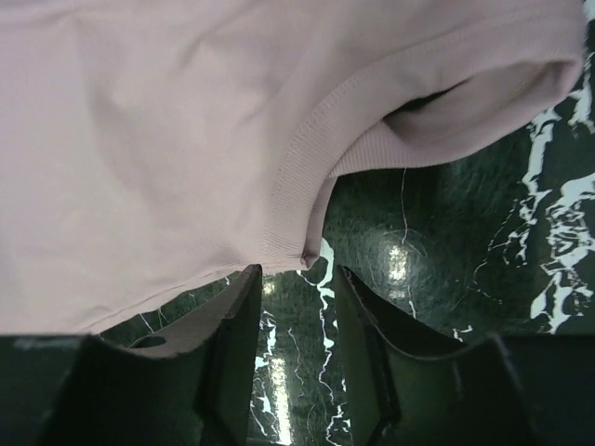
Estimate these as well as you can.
Tell me the distance from the camera to pixel x=118, y=206. Use cm.
Answer: 24.7 cm
I want to know how far pixel x=295, y=183 is from the camera. Use cm.
Answer: 19.6 cm
Less than 66 cm between the lens and pixel x=22, y=220? (Y/N)
Answer: Y
Is pixel x=131, y=173 or pixel x=294, y=200 the nearer one?
Answer: pixel x=294, y=200
what depth is pixel x=542, y=113 at
Use cm.
Answer: 17.0 cm
How far is pixel x=334, y=222 from where the picture was taken? Use cm.
Answer: 21.3 cm
Pixel x=542, y=113 from pixel x=131, y=173, distance? Use cm.
Answer: 23.5 cm
